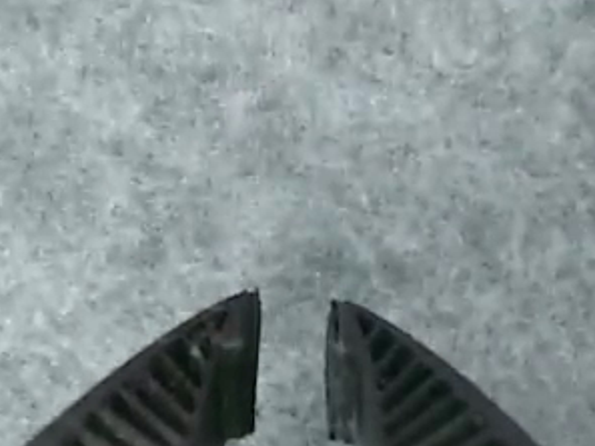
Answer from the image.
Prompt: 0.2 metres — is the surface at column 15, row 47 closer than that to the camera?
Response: Yes

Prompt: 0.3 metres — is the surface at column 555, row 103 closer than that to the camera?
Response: Yes

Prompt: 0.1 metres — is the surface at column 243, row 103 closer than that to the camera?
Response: No

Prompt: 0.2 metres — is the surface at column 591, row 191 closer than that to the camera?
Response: Yes

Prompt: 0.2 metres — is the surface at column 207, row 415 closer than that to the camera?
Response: Yes

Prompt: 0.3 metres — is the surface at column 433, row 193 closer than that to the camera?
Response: Yes

